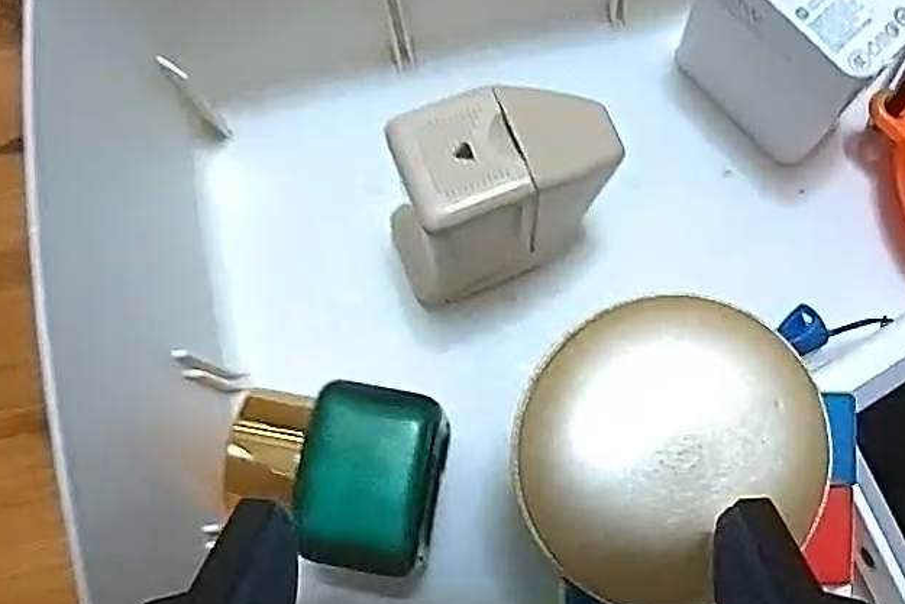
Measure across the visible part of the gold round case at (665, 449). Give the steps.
Physical size ≈ 5.1 cm
Edges: (542, 549), (787, 352)
Size in pixels = √((787 − 542)² + (549 − 352)²) = 314 px
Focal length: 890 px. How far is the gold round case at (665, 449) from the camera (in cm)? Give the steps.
Distance from the camera = focal length × physical size / size in pixels = 890 × 5.1 / 314 = 14.5 cm
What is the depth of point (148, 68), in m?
0.19
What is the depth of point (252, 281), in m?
0.22
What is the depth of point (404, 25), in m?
0.21
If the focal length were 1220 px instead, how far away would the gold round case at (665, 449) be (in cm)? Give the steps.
Distance from the camera = focal length × physical size / size in pixels = 1220 × 5.1 / 314 = 19.8 cm
